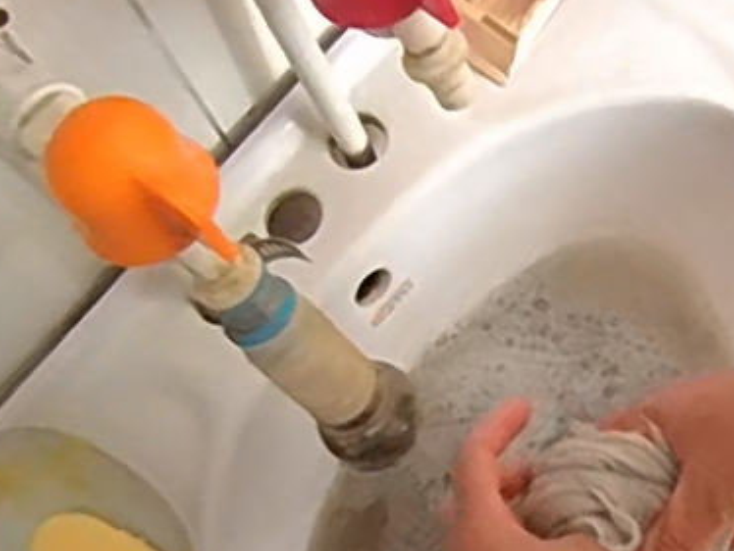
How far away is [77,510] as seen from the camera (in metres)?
0.498

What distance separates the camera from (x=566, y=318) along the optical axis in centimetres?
63.0

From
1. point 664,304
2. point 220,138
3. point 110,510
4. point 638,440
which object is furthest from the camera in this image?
point 664,304

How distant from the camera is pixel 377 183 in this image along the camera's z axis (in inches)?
22.38

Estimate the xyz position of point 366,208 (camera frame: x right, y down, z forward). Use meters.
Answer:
(0.000, -0.035, 0.569)

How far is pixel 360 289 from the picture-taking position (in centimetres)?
57.1

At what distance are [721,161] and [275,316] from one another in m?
0.315

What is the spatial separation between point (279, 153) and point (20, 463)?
0.189 metres

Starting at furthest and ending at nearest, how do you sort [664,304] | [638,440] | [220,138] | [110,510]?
[664,304]
[220,138]
[110,510]
[638,440]

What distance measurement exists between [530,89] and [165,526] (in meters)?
0.277

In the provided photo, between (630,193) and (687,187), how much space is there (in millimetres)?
32

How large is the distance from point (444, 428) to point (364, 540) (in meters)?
0.076

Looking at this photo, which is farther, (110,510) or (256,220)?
(256,220)

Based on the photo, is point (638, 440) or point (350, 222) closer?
point (638, 440)

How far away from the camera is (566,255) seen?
628 millimetres

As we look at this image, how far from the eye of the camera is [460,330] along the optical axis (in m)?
0.635

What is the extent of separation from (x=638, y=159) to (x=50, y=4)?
0.321 meters

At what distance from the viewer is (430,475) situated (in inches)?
23.97

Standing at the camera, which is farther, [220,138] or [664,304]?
[664,304]

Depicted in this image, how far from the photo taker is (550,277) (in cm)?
63.0

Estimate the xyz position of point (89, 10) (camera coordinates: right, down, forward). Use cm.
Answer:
(-10.7, -10.2, 42.6)

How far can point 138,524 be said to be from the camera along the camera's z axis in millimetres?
500

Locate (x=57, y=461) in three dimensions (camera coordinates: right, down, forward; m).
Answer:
(-0.135, 0.081, 0.497)
